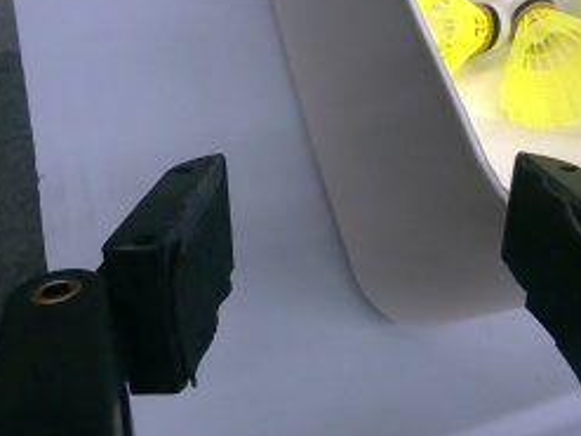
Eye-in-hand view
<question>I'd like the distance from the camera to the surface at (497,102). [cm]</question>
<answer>28.2</answer>
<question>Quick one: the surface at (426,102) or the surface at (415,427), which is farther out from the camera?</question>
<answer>surface at (415,427)</answer>
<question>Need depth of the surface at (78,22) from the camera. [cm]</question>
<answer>27.7</answer>
